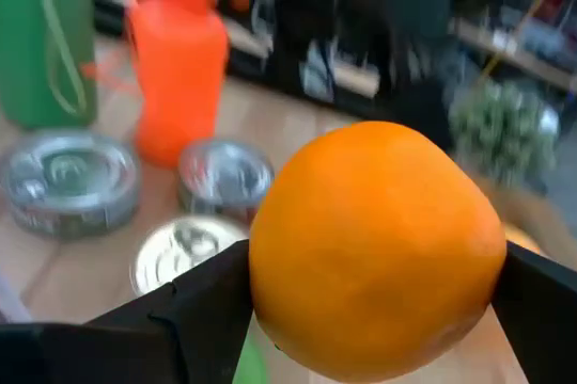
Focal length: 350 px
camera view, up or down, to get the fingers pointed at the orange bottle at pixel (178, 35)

up

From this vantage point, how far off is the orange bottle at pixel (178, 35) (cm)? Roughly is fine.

25

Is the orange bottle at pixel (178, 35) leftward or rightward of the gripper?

left

